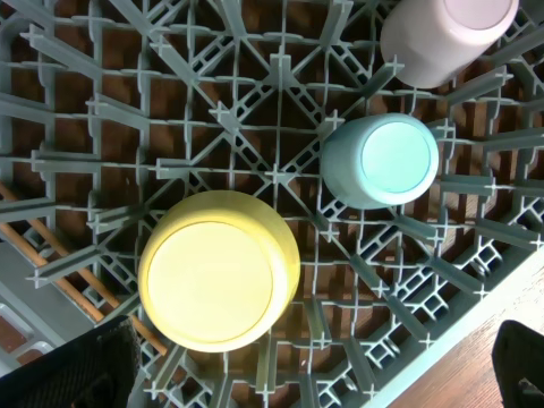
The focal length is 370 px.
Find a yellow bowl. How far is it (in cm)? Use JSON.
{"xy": [219, 261], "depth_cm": 23.8}
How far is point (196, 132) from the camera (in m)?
0.315
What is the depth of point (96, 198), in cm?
31.0
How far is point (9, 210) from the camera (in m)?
0.282
